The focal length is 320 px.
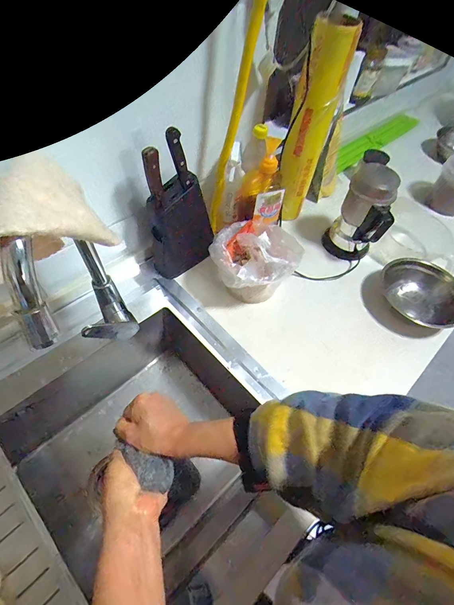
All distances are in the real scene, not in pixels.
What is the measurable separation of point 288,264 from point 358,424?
0.394 meters

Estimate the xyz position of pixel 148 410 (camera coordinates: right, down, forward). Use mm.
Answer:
(-106, 147, 428)

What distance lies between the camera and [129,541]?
1.066 ft

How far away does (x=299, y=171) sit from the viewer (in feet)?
2.510

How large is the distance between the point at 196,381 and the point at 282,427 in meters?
0.466

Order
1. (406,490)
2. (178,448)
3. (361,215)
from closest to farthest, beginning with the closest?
(406,490), (178,448), (361,215)

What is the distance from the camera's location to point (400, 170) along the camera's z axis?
1347 millimetres

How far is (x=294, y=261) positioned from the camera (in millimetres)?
636

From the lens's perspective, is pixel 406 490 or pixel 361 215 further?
pixel 361 215

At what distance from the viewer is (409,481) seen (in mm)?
224

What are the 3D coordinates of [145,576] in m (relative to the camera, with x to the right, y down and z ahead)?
(-0.080, 0.267, 0.307)

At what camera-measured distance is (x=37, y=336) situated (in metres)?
0.303

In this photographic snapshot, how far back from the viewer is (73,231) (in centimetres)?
30.1

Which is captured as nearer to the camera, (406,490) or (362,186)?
(406,490)

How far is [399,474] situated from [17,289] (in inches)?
13.59

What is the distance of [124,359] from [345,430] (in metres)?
0.597

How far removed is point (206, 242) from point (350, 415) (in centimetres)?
46.2

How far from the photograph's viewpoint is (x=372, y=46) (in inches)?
35.35

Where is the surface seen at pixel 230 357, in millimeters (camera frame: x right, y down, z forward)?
(7, 111, 633)

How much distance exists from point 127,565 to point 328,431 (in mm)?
236

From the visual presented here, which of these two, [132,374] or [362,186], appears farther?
[132,374]

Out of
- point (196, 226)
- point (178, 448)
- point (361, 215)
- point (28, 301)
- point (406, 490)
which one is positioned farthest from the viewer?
point (361, 215)

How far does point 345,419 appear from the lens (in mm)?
302
